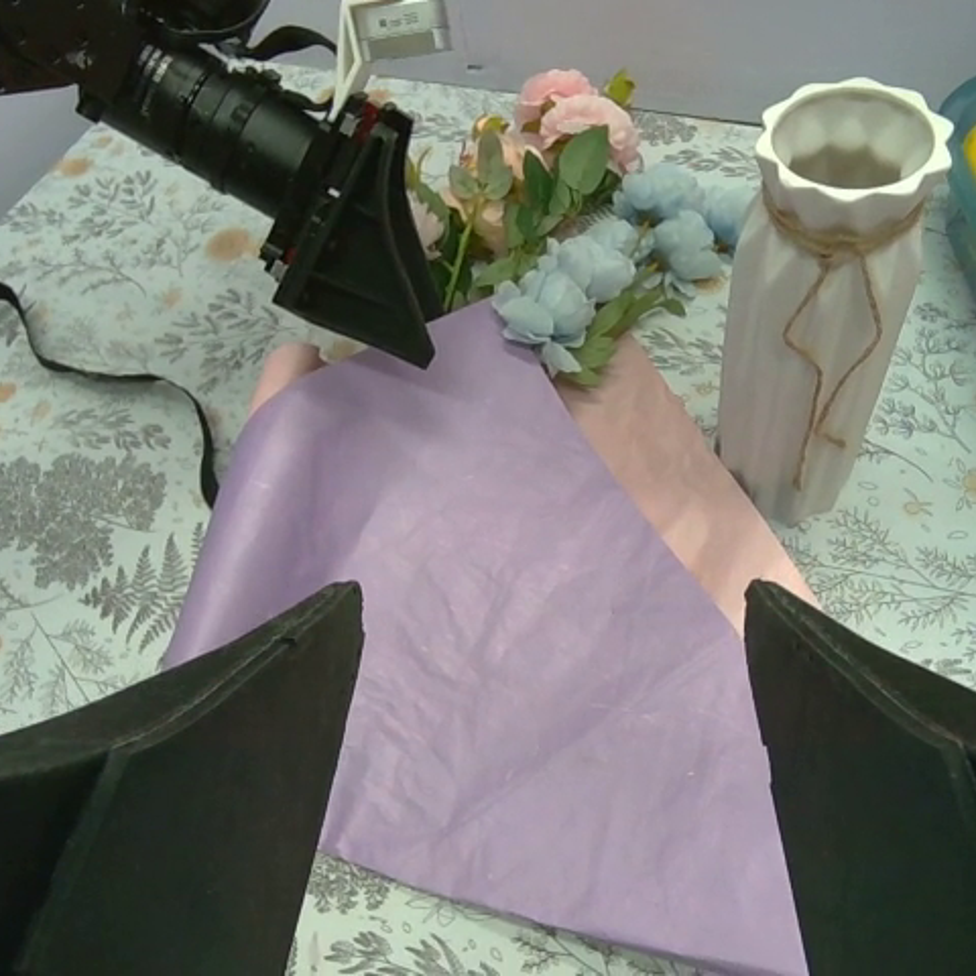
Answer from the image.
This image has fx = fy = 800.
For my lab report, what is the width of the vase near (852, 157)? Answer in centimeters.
7.3 cm
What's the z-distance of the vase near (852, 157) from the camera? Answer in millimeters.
326 mm
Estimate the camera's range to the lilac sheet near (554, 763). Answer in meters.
0.428 m
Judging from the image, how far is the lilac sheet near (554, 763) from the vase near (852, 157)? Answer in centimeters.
32.4 cm
